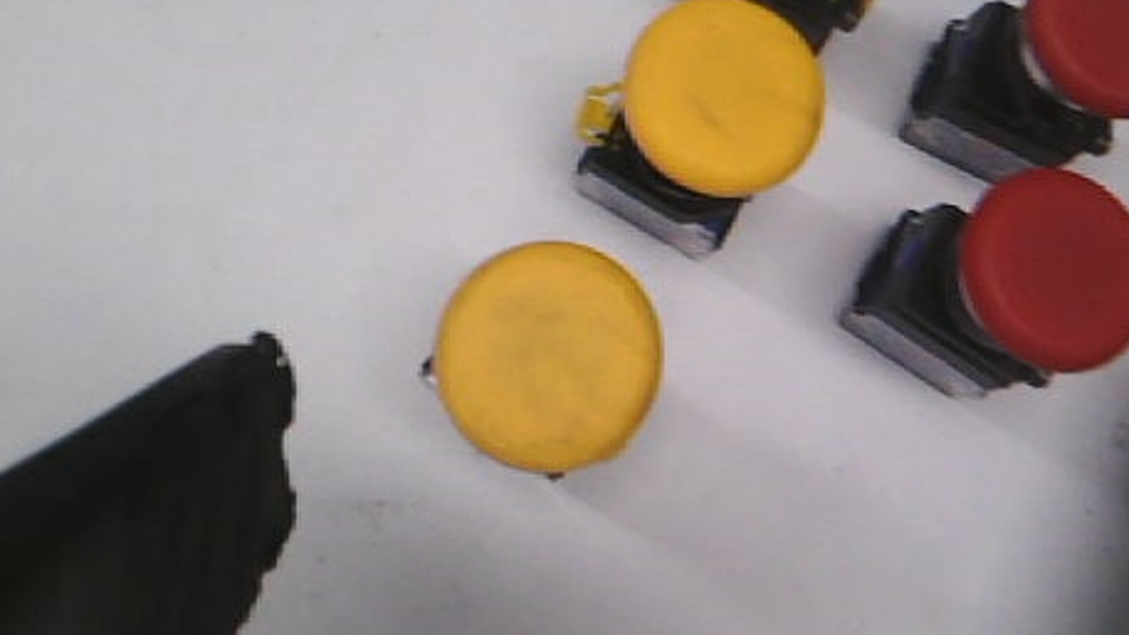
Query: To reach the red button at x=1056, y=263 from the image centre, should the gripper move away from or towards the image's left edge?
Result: away from
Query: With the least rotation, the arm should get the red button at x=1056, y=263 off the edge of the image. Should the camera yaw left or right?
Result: left
